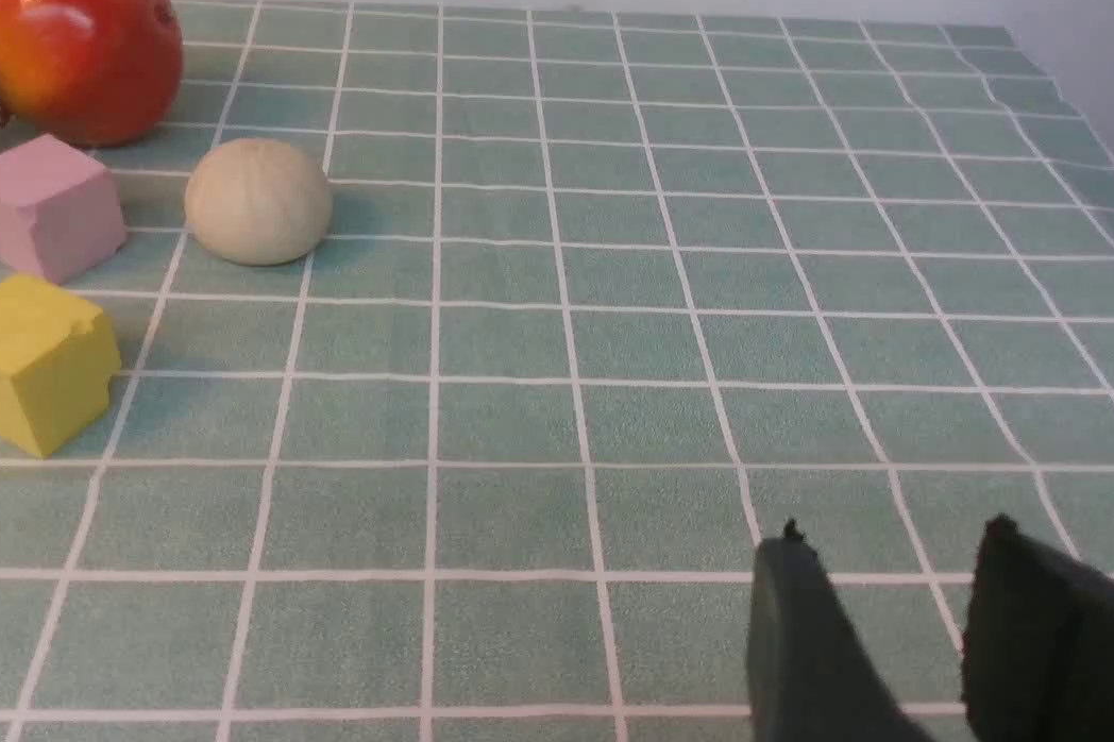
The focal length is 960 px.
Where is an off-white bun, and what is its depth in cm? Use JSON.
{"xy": [257, 201], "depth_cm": 34.5}
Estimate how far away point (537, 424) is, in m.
0.32
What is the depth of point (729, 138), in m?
0.46
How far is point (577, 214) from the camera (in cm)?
40.4
